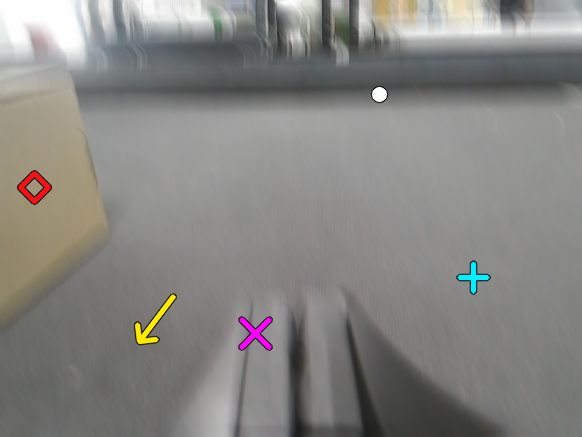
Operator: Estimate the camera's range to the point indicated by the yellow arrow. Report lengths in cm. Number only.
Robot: 31.6
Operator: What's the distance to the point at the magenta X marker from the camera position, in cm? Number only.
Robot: 9.5
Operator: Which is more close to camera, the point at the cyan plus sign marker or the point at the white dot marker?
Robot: point at the cyan plus sign marker
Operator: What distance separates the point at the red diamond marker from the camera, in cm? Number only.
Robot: 36.3
